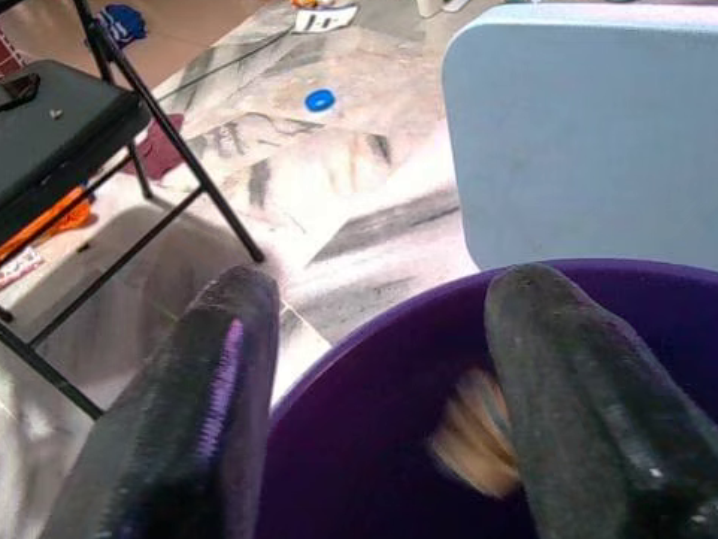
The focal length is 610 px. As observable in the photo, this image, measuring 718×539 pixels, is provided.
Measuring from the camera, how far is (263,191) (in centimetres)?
129.9

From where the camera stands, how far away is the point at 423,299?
26.1 cm

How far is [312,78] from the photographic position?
154.6cm

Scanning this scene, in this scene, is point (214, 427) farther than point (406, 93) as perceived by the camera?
No

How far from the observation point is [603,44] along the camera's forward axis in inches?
11.63

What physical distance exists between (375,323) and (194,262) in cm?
101.4

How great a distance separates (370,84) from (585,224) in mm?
1175

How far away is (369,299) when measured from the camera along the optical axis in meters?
1.04

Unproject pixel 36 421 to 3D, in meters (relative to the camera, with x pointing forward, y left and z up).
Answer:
(1.067, 0.575, -0.271)

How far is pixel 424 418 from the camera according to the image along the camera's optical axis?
298mm

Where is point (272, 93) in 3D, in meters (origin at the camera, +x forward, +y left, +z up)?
(1.549, 0.225, 0.455)

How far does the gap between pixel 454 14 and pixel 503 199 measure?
1.33 m

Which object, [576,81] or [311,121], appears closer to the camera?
[576,81]

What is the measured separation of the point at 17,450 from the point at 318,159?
802 millimetres

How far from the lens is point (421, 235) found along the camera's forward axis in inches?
43.21

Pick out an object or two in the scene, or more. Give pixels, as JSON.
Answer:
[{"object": "blurred tan scrap", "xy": [475, 435]}]

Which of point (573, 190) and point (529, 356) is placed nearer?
point (529, 356)

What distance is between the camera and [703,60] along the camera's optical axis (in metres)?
0.27
